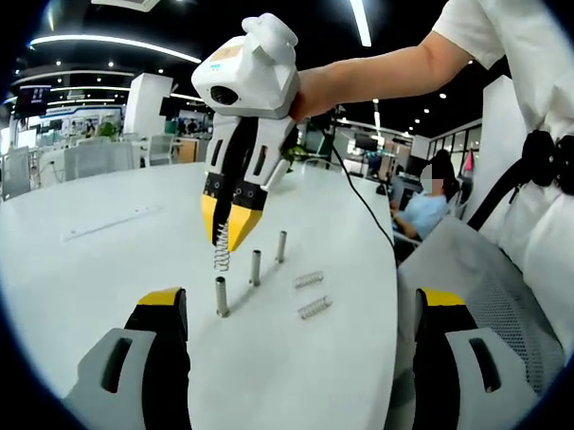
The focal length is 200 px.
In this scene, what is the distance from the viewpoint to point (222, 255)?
0.189 metres

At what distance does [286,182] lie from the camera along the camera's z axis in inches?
40.03

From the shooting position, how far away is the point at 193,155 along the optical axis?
4.433 metres

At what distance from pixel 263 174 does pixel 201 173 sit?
2.817 ft

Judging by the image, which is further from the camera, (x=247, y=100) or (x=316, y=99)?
(x=316, y=99)

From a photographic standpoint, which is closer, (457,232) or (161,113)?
(457,232)

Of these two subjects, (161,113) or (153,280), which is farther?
(161,113)

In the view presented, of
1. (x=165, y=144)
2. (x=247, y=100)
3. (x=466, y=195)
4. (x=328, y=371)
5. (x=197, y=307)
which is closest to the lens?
(x=247, y=100)

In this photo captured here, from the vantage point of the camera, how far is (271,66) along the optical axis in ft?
0.364

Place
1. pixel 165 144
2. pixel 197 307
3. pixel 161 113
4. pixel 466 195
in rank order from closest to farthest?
pixel 197 307, pixel 466 195, pixel 165 144, pixel 161 113

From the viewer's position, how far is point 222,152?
17.3 centimetres

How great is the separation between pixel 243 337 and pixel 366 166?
480.6 cm

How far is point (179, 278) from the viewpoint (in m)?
0.259

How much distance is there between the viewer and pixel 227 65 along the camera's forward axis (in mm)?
98

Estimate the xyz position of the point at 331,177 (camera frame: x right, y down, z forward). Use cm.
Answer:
(32.8, -27.9, 145.8)

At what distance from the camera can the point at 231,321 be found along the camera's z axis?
0.214 m

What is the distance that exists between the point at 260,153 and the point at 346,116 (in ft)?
20.755

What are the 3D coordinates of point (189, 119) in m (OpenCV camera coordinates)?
(-3.112, -2.959, 5.302)

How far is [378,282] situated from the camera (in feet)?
1.073

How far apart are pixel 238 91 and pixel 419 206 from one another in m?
1.193

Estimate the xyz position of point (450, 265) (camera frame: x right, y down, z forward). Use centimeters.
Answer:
(26.8, 8.8, 24.3)

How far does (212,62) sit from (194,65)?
575.0 cm

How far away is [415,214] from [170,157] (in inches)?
126.78
